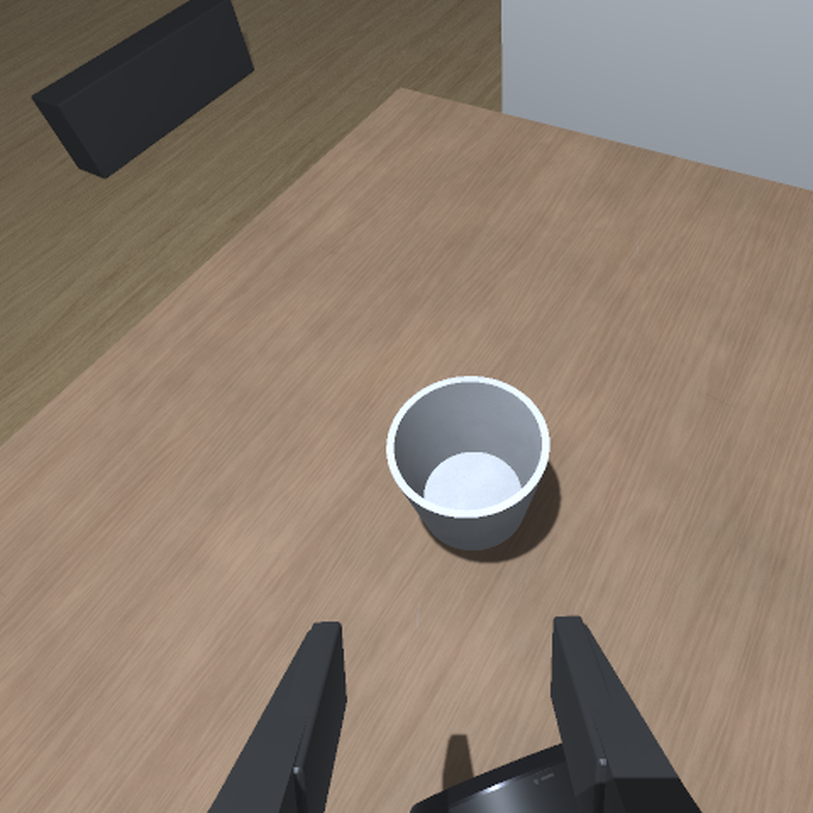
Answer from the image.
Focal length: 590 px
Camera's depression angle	55 degrees
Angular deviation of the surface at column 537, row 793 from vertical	74 degrees
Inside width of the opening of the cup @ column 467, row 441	61 mm
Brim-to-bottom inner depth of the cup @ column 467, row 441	51 mm
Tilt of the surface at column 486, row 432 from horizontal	82 degrees
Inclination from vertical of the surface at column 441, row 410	8 degrees
